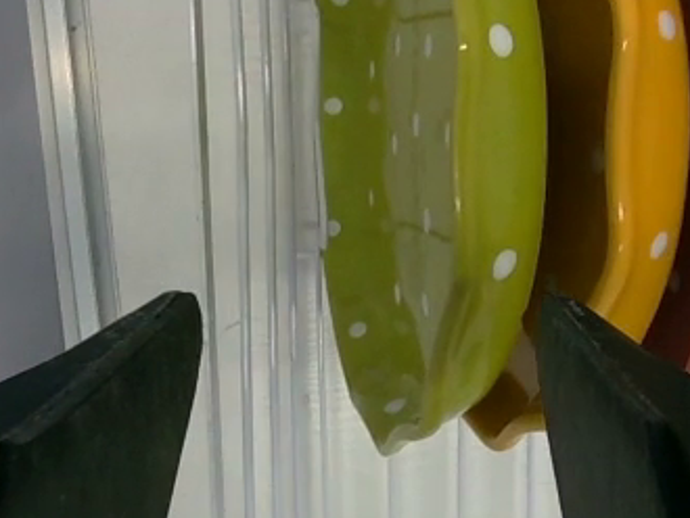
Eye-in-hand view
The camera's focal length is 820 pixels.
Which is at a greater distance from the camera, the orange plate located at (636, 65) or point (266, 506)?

Point (266, 506)

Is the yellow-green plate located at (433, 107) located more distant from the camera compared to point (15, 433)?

Yep

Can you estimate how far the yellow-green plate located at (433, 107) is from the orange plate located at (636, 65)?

1.8 in

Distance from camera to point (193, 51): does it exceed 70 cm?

Nope

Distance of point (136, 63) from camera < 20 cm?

Nope

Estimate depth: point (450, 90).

6.6 in

